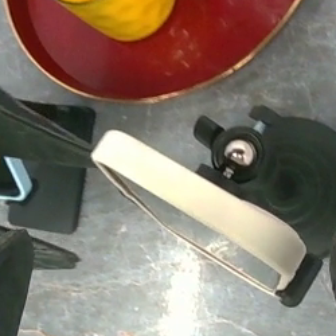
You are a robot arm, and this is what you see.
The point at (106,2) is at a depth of 38.7 centimeters.
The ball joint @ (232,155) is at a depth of 24.3 centimeters.
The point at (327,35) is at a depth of 40.9 centimeters.
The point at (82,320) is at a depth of 45.0 centimeters.
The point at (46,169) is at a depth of 47.8 centimeters.
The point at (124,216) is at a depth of 45.0 centimeters.
